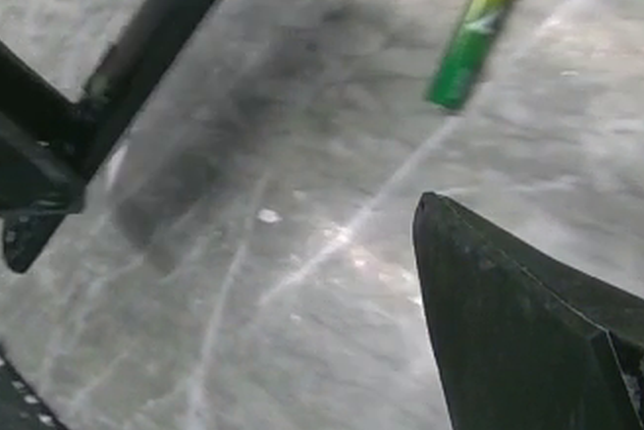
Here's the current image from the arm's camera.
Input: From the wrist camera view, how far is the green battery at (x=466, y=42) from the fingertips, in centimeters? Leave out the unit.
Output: 13.3
